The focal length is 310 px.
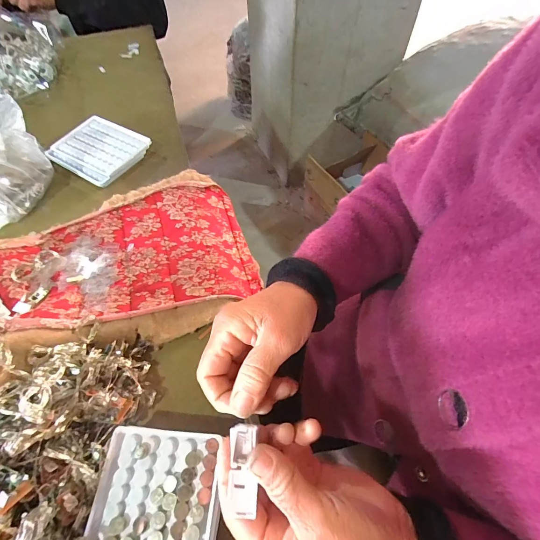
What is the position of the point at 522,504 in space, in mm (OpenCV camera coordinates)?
(170, 158, 210)

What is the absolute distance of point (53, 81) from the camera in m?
0.627

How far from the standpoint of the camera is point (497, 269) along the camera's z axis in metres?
0.210

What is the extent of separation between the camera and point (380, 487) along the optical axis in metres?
0.230

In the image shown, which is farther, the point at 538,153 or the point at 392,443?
the point at 392,443

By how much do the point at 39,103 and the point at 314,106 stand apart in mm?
878

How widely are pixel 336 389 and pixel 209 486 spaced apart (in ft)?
0.768

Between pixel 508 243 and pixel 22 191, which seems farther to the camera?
pixel 22 191

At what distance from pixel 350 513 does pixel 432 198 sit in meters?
0.249

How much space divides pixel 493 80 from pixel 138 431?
38.9 centimetres

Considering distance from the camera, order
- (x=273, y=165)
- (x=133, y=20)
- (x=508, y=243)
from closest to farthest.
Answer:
(x=508, y=243) < (x=133, y=20) < (x=273, y=165)

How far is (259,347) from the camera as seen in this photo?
234 mm

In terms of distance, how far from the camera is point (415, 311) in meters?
0.279

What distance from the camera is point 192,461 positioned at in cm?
25.8

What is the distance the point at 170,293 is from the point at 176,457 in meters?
0.169

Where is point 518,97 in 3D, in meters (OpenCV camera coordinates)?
(0.147, -0.102, 0.184)

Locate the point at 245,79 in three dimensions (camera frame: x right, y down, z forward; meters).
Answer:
(-0.132, -1.007, 1.652)

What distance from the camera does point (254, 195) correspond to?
4.695ft

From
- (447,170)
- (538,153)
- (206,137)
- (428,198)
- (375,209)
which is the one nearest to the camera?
(538,153)

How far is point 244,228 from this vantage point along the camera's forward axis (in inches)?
51.46

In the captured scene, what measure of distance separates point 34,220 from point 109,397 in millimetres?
318

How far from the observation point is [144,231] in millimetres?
416

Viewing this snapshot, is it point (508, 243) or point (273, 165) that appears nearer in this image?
point (508, 243)
